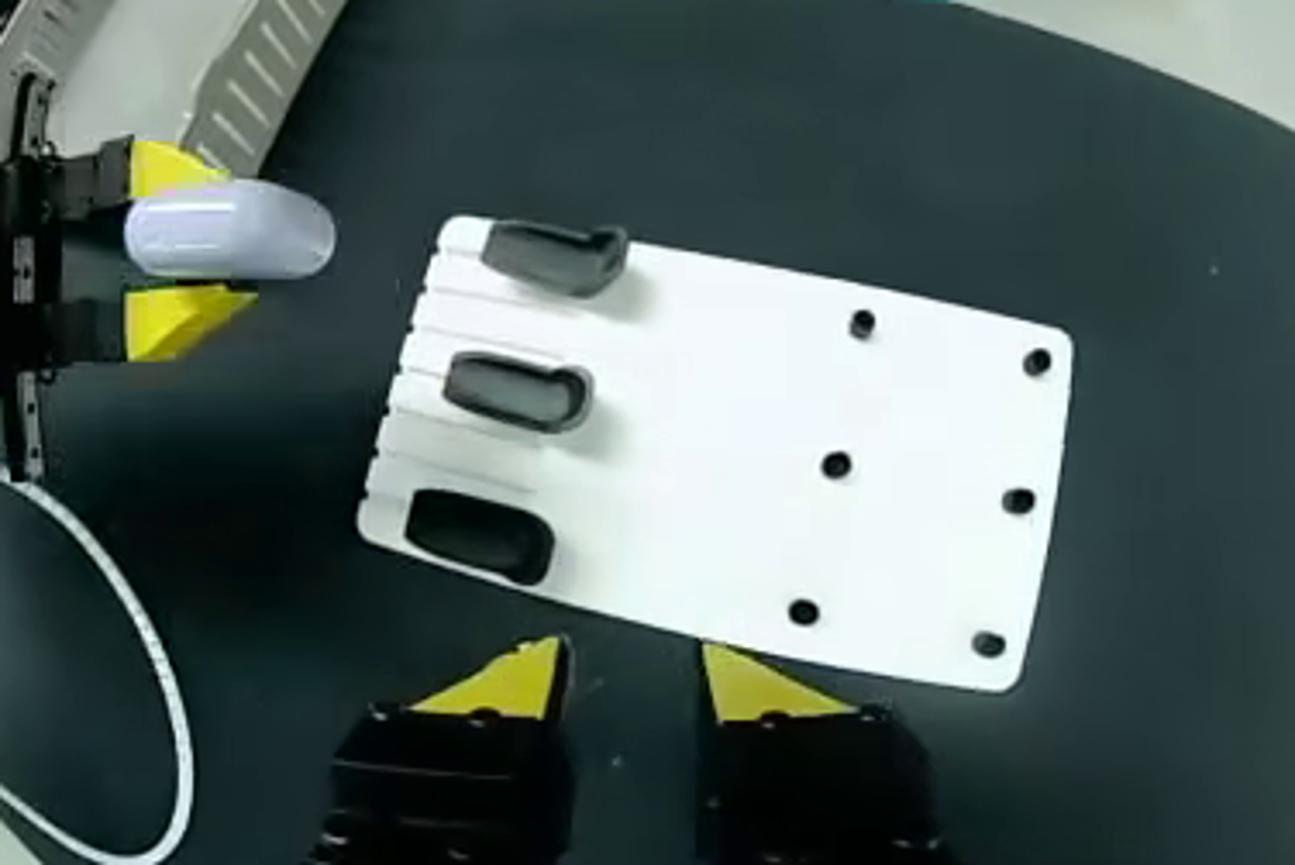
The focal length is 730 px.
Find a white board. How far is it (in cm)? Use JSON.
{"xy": [697, 515], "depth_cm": 29.1}
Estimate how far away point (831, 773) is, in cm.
7.7
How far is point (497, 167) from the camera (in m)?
0.35
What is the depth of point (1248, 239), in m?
0.28
